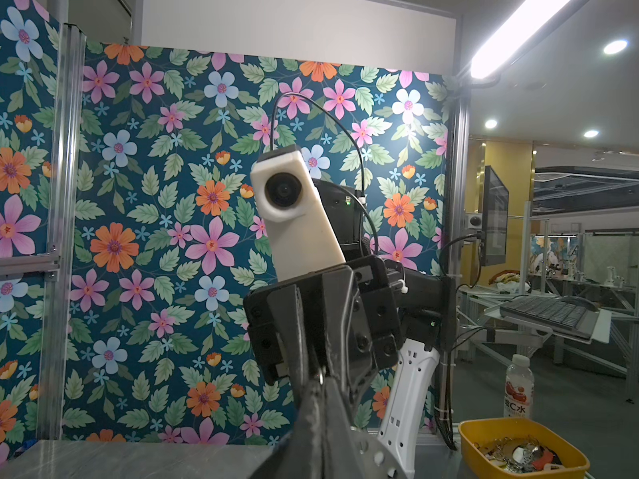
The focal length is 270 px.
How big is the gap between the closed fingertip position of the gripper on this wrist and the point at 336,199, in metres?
0.188

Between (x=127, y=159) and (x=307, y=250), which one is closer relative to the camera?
(x=307, y=250)

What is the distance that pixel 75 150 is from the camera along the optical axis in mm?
703

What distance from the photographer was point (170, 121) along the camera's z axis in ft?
2.347

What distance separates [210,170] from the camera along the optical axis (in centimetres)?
71.9

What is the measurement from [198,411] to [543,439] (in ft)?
2.925

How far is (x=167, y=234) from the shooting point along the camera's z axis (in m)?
0.715

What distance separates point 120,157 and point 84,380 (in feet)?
1.817

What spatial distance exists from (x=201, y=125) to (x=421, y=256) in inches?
26.84

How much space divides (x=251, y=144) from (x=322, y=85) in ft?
0.806

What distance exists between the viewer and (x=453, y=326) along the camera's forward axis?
46.7cm

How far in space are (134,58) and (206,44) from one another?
0.196 metres

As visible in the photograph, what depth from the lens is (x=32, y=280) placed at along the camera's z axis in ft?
2.100

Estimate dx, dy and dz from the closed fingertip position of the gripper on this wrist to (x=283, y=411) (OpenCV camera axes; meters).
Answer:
(-0.099, 0.389, 0.637)

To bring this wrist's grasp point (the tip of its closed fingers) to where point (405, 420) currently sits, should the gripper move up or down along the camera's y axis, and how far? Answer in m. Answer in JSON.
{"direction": "down", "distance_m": 0.225}

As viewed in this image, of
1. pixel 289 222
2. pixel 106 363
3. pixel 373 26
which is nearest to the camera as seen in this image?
pixel 289 222

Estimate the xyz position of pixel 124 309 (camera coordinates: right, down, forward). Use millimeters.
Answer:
(-510, 173, 710)

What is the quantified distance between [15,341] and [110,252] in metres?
0.250

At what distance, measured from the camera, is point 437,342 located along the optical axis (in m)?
0.460

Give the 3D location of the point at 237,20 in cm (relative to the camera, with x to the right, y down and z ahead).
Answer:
(-24.4, -61.0, 80.9)

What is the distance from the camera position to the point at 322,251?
0.631 feet

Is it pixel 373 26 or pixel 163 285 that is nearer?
pixel 163 285

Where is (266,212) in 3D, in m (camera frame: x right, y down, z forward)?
(-0.034, -0.016, 0.172)

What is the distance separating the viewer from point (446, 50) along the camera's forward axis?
0.871 m

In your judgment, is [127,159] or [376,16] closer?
[127,159]

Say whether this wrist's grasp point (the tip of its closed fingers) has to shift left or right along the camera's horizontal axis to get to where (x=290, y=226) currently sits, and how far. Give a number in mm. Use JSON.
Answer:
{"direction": "left", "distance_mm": 21}

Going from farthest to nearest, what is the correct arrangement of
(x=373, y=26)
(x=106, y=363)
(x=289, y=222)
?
(x=373, y=26), (x=106, y=363), (x=289, y=222)
